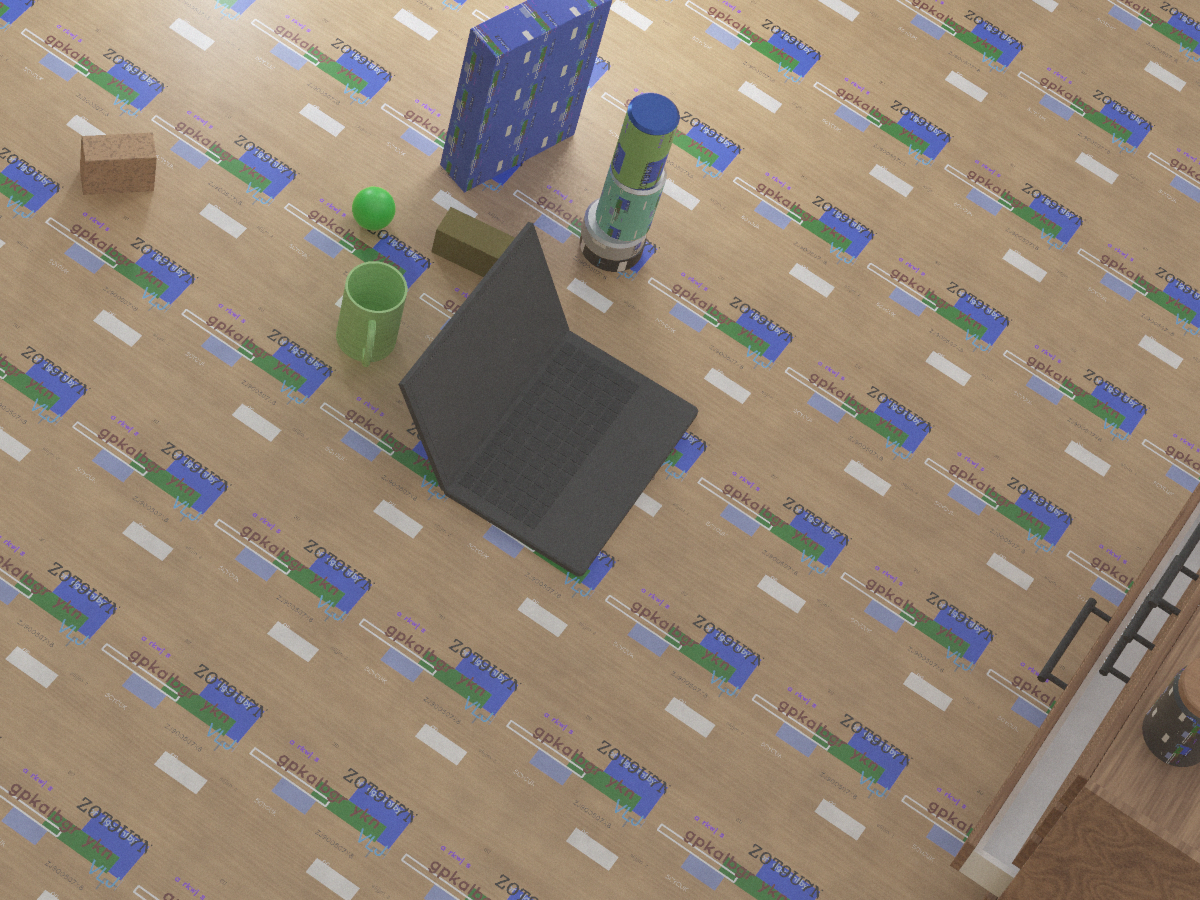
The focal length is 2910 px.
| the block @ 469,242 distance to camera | 3.75 m. |
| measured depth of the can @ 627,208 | 3.71 m. |
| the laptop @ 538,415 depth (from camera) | 3.68 m. |
